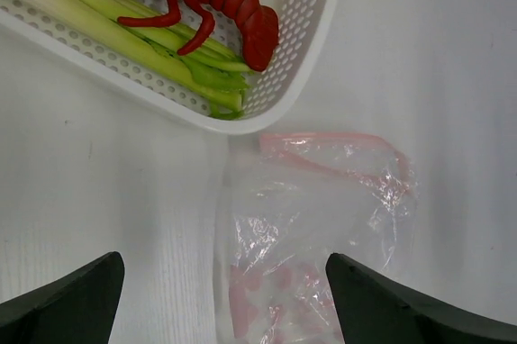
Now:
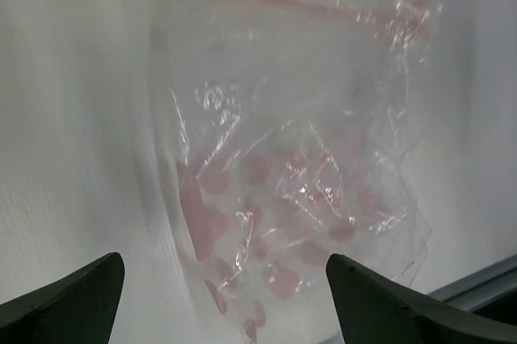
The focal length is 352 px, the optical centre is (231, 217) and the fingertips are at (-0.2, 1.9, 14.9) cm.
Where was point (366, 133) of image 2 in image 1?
[365, 259]
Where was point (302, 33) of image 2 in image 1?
[323, 188]
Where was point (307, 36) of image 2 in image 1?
[326, 190]
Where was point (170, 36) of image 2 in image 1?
[237, 182]
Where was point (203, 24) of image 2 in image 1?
[259, 177]
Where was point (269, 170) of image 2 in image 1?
[292, 278]
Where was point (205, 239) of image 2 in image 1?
[243, 322]
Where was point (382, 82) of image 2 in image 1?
[378, 225]
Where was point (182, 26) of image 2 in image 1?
[245, 177]
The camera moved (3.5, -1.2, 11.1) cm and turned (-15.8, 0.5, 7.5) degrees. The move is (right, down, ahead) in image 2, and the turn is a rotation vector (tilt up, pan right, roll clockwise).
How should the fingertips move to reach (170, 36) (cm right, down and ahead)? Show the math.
In image 1: (237, 182)
Lens distortion: small
Without the rotation = (237, 182) rotated by (15.8, -0.5, -7.5) degrees = (223, 78)
Shift in x = 223 - 170 = 53 px
Pixels from centre = 223 - 231 = -8 px
Depth = (focal length · move right - pixels from centre · move ahead) / shift = (352 · 3.5 - (-8) · 11.1) / 53 = (1232 - (-88.8)) / 53 = 1320.8 / 53 = 24.9 cm
Right of the camera = (x - centre x) · depth / focal length = (170 - 231) · 24.9 / 352 = -4.3 cm
Down from the camera = (y - centre y) · depth / focal length = (36 - 217) · 24.9 / 352 = -12.8 cm
From the fingertips = (right, down, depth) - fingertips = (-4.3, -12.8, 24.9) - (-0.2, 1.9, 14.9) = (-4.1, -14.7, 10.0) cm
Between the fingers? no
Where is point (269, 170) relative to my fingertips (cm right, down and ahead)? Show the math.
In image 1: (292, 278)
Lens distortion: small
Without the rotation = (292, 278) rotated by (15.8, -0.5, -7.5) degrees = (289, 172)
Shift in x = 289 - 269 = 20 px
Pixels from centre = 289 - 231 = 58 px
Depth = (focal length · move right - pixels from centre · move ahead) / shift = (352 · 3.5 - 58 · 11.1) / 20 = (1232 - 643.8) / 20 = 588.2 / 20 = 29.4 cm
Right of the camera = (x - centre x) · depth / focal length = (269 - 231) · 29.4 / 352 = 3.2 cm
Down from the camera = (y - centre y) · depth / focal length = (170 - 217) · 29.4 / 352 = -3.9 cm
From the fingertips = (right, down, depth) - fingertips = (3.2, -3.9, 29.4) - (-0.2, 1.9, 14.9) = (3.4, -5.8, 14.5) cm
Between the fingers? no
